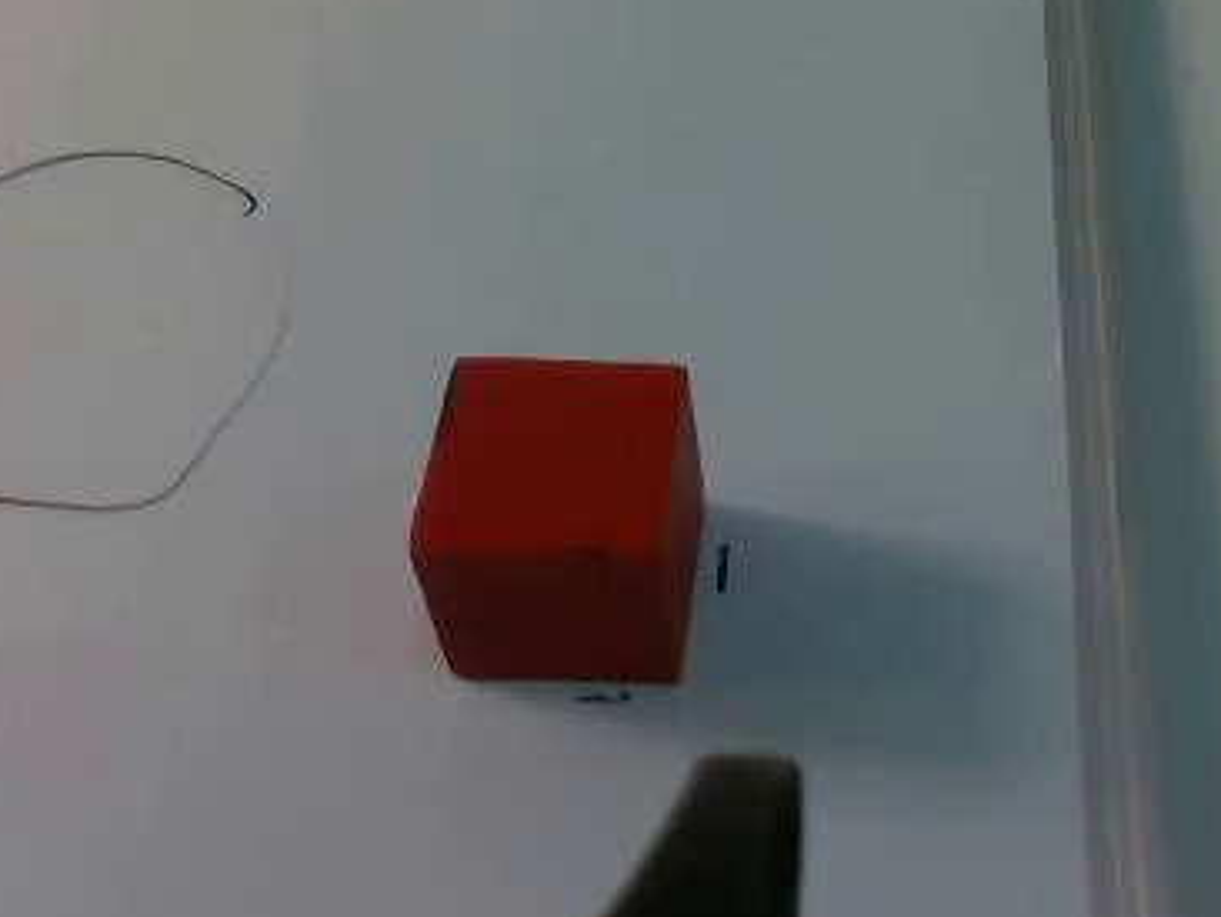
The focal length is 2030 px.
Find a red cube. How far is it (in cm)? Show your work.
Location: (562, 508)
Endpoints: (553, 677), (561, 360)
Apparent size = √((561 - 553)² + (677 - 360)²) = 317 px
True size ≈ 6.6 cm
Distance from the camera = focal length · true size / apparent size = 2030 · 6.6 / 317 = 42.3 cm
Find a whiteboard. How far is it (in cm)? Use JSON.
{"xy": [708, 101], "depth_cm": 54.6}
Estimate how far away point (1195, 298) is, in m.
0.504
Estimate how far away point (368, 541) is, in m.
0.453
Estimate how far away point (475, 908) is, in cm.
39.7
